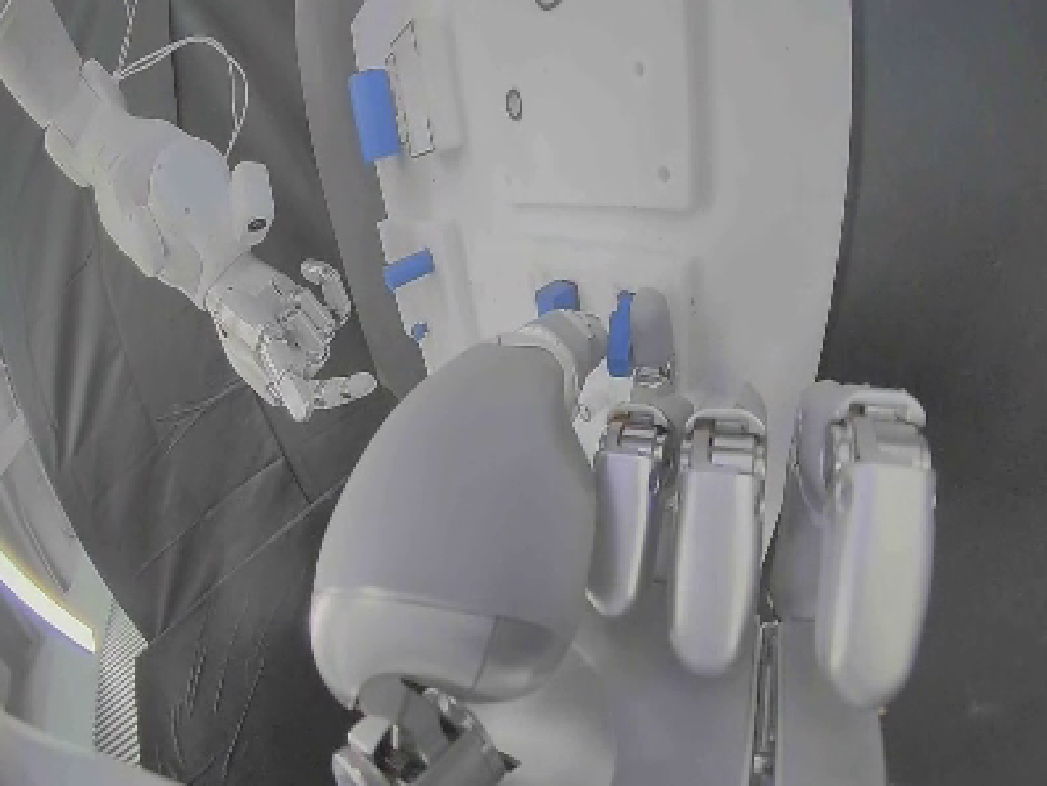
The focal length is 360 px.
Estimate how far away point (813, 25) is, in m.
0.07
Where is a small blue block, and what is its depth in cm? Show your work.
Pixel: (367, 90)
Edge pixels: (366, 72), (383, 158)
Apparent span = sqrt((383 - 366)**2 + (158 - 72)**2) = 88 px
Real span ~ 6.0 cm
Distance from the camera = focal length * real span / apparent span = 360 * 6.0 / 88 = 24.5 cm
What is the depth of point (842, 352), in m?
0.10
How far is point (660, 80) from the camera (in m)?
0.11
